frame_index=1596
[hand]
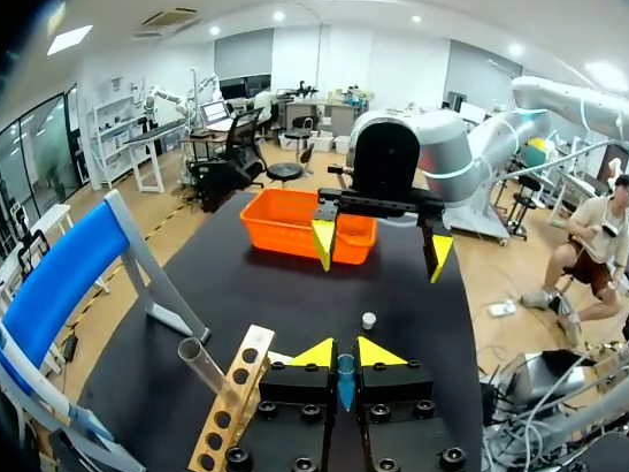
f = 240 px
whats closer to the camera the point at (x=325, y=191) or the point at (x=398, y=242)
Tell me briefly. The point at (x=325, y=191), I think.
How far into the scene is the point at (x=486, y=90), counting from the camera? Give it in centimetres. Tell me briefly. Approximately 343.3 centimetres.
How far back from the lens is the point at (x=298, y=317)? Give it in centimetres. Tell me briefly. Maybe 41.9 centimetres.
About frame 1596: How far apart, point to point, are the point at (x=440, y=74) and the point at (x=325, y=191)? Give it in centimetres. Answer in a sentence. That's roughly 522.3 centimetres.
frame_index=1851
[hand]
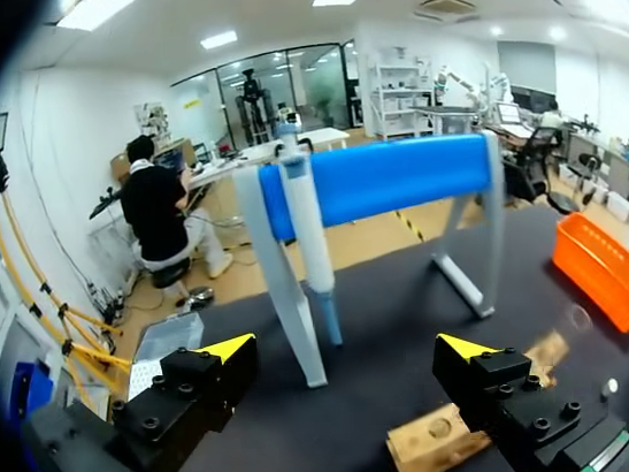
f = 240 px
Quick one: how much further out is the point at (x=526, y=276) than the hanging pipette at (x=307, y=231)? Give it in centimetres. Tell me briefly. by 14.1 centimetres
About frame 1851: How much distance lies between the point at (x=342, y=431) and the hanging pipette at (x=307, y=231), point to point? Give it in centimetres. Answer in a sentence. That's roughly 24.9 centimetres.
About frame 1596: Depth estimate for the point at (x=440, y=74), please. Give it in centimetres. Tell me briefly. Estimated at 359.3 centimetres.
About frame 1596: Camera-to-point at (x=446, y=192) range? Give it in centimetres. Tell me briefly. About 36.8 centimetres from the camera.
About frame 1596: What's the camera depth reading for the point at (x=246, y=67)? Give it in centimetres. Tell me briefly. About 464.6 centimetres.
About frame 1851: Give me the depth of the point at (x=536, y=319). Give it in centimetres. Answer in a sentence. I'd estimate 26.5 centimetres.
